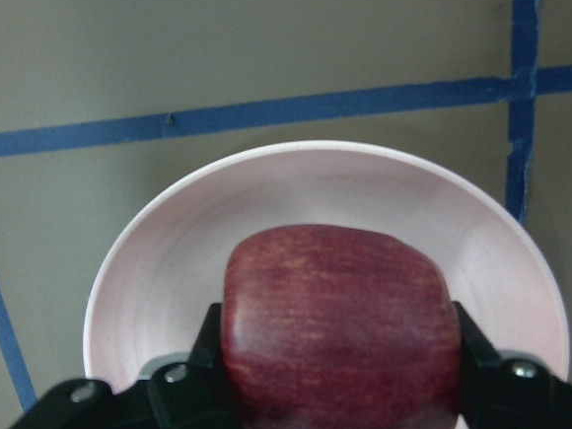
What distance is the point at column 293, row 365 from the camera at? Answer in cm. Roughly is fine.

11 cm

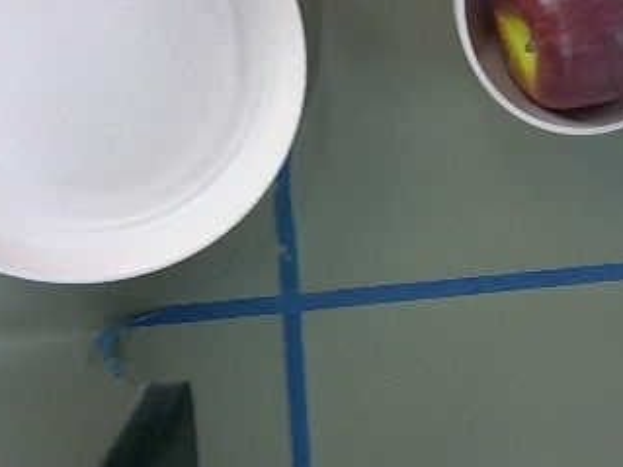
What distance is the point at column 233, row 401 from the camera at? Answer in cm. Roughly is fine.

48 cm

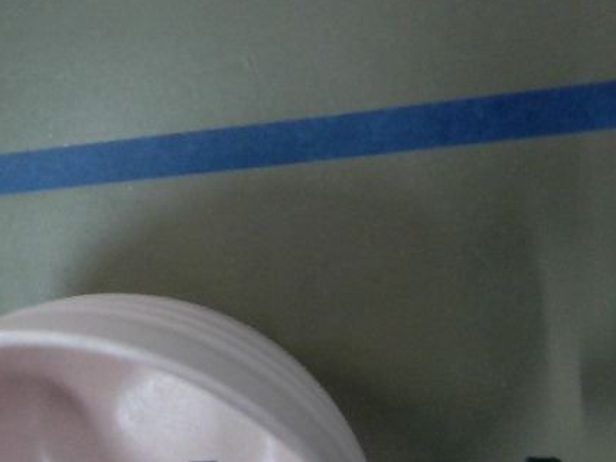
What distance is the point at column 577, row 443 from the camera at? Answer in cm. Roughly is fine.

17 cm

